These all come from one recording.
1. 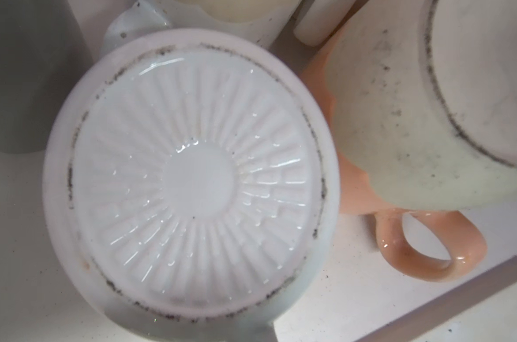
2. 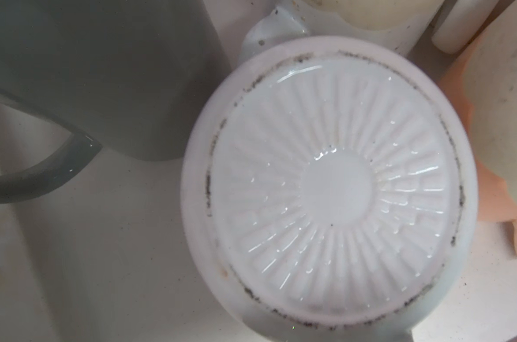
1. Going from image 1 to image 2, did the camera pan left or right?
left
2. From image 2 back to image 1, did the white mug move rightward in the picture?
no
